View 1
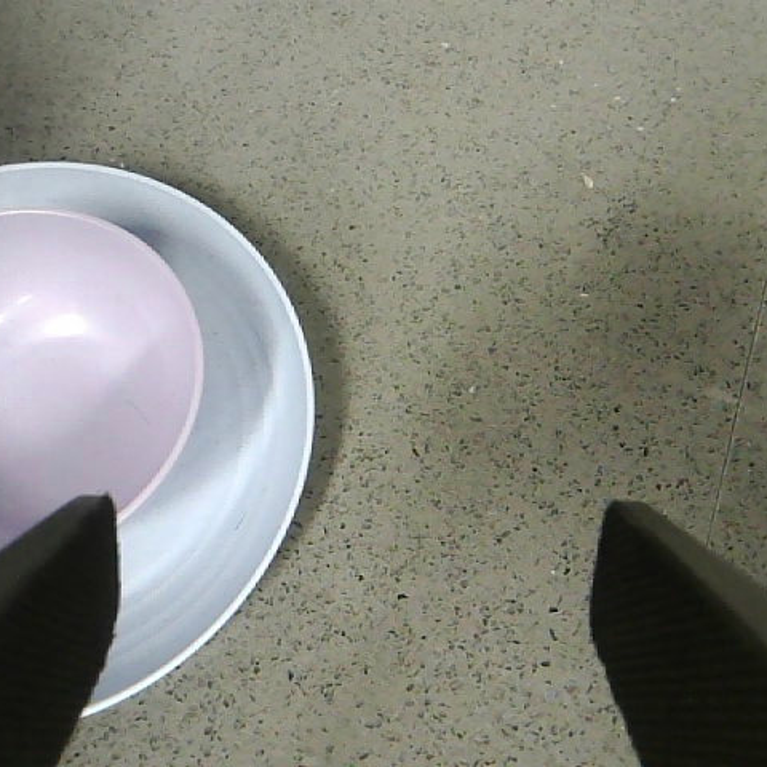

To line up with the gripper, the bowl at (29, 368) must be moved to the right in this image.
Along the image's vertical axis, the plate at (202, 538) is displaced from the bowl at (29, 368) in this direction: down.
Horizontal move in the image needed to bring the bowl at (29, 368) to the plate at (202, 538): right.
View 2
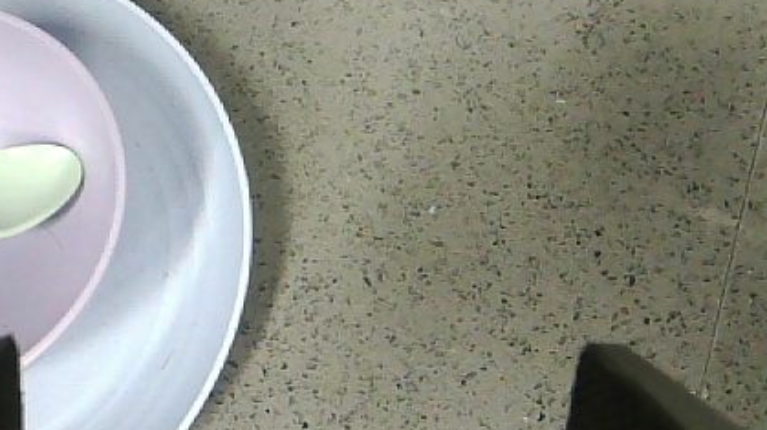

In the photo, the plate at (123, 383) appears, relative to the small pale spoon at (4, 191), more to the right.
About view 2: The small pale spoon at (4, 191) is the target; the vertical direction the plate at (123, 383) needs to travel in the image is up.
